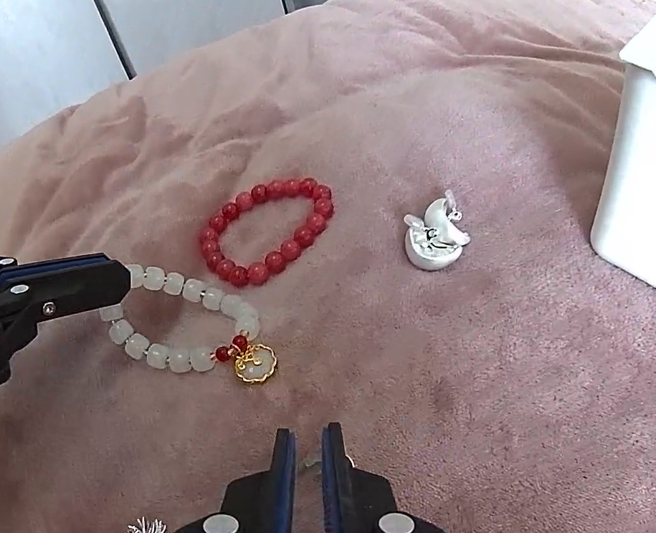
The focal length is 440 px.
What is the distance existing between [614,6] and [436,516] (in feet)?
2.15

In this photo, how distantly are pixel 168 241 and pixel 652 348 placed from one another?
0.24m

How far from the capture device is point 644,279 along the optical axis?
164 millimetres

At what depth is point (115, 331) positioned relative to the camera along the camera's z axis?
18.2cm

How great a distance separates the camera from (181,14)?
1.28 meters

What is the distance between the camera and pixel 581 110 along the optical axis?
0.26m

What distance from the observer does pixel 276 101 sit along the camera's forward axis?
313mm

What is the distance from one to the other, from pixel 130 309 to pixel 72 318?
0.04m

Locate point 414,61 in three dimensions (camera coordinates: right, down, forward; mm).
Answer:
(69, -163, 318)

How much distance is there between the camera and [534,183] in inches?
8.44

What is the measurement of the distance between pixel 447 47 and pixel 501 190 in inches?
7.33

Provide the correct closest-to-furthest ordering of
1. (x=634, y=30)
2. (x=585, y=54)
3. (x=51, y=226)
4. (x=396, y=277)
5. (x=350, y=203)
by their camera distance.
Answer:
1. (x=396, y=277)
2. (x=350, y=203)
3. (x=51, y=226)
4. (x=585, y=54)
5. (x=634, y=30)

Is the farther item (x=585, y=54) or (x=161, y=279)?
(x=585, y=54)

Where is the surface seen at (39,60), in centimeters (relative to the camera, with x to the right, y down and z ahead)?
(-93.0, -72.5, 111.7)

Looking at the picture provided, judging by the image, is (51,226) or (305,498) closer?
(305,498)

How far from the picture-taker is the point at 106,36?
1.19 meters

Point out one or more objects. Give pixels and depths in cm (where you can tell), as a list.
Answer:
- pink blanket (525, 388): 14.3 cm
- gold charm (256, 365): 16.9 cm
- bracelet (182, 326)
- silver spiky brooch (145, 531): 12.6 cm

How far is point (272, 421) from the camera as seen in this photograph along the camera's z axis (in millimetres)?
153
